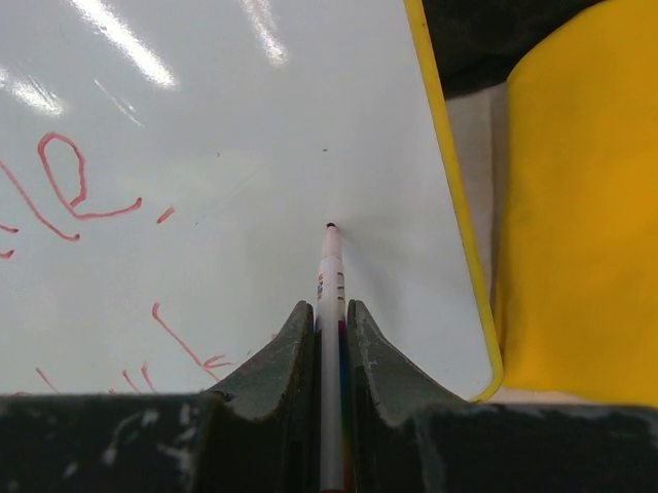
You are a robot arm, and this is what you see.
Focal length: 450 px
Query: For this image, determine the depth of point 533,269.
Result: 26.5 cm
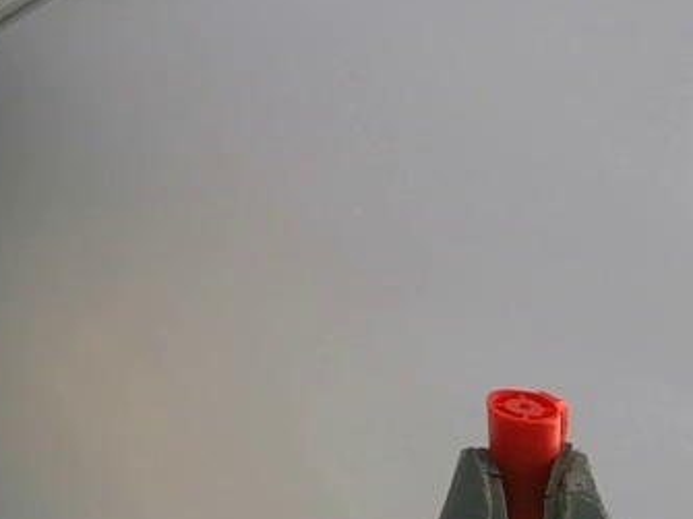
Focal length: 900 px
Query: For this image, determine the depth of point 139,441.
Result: 90.6 cm
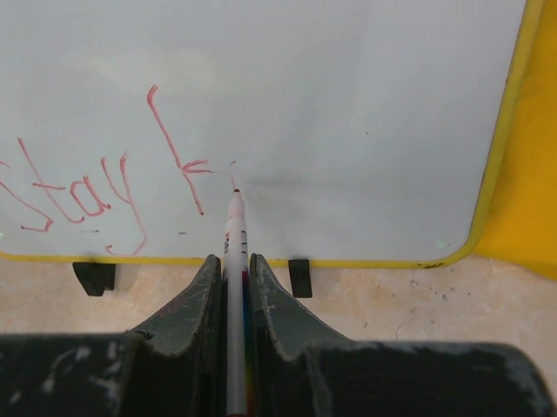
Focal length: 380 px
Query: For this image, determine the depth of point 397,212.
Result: 22.3 cm
